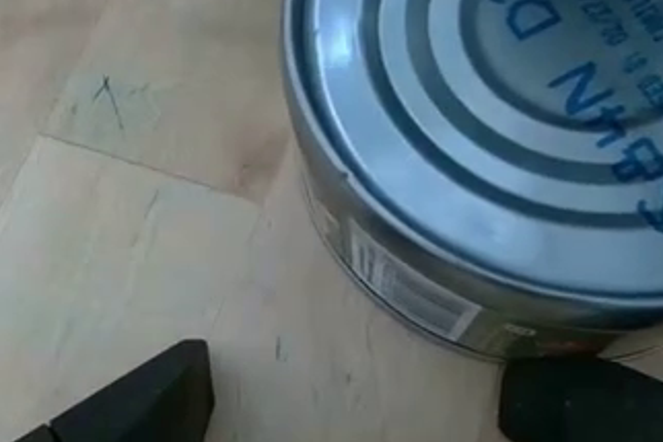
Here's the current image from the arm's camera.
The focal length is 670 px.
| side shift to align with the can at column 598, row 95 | Right by 2 cm |
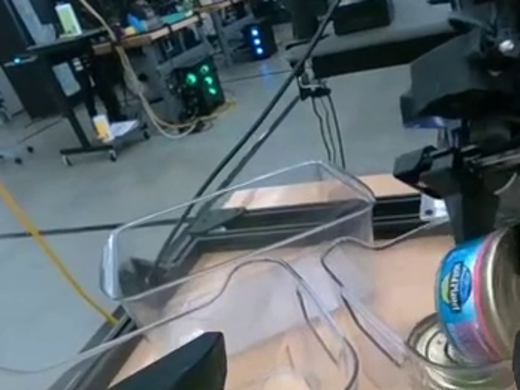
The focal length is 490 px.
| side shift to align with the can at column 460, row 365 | Right by 7 cm |
